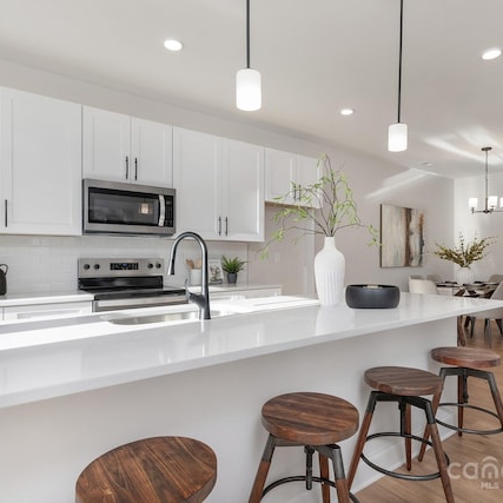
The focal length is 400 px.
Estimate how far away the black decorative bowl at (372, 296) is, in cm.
194.3
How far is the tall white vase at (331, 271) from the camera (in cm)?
205.5
